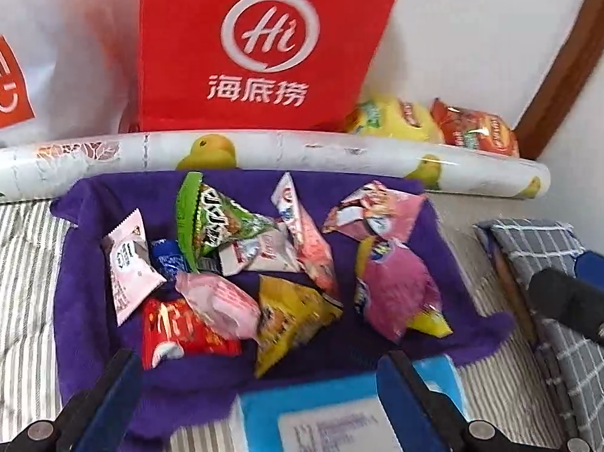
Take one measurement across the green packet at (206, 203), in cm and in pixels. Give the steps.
Real size ~ 6.0 cm
Edges: (188, 172), (229, 241)
Size in pixels = sqrt((229 - 188)**2 + (241 - 172)**2) = 80 px
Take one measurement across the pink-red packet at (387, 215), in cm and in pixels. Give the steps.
Real size ~ 7.5 cm
Edges: (338, 203), (415, 222)
Size in pixels = sqrt((415 - 338)**2 + (222 - 203)**2) = 79 px
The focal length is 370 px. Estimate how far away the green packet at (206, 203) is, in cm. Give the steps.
Depth = focal length * real size / size in pixels = 370 * 6.0 / 80 = 27.8 cm
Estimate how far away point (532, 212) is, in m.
0.49
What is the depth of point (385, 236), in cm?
31.9
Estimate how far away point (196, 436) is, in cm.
23.1
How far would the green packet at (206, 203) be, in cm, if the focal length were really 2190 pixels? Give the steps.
Depth = focal length * real size / size in pixels = 2190 * 6.0 / 80 = 164.2 cm
